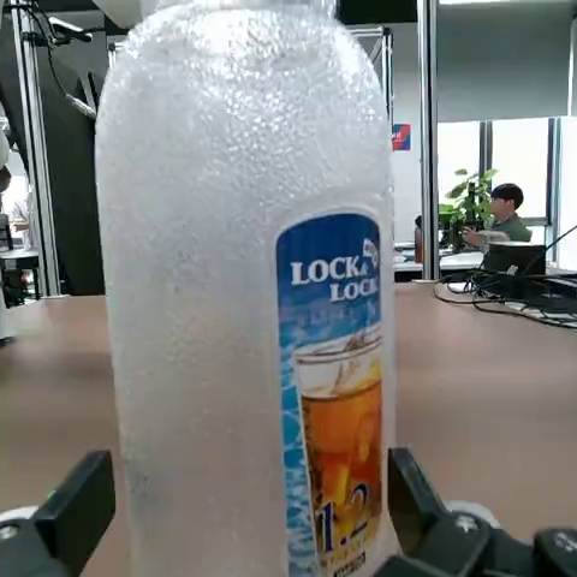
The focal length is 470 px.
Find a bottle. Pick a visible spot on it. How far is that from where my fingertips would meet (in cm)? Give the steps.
Where the fingertips would meet: pixel (254, 453), depth ≈ 15.6 cm
Bottle: pixel (245, 131), depth ≈ 10.5 cm
Forward = object depth - fingertip depth = 10.5 - 15.6 = -5.1 cm
Right of the fingertips ≈ 0.1 cm
Down from the fingertips ≈ -9.0 cm
Straight-line distance = √(forward² + right² + down²) = √((-5.1)² + 0.1² + (-9.0)²) = 10.3 cm
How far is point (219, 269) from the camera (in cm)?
10.9
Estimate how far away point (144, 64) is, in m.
0.110
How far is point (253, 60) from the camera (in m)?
0.105
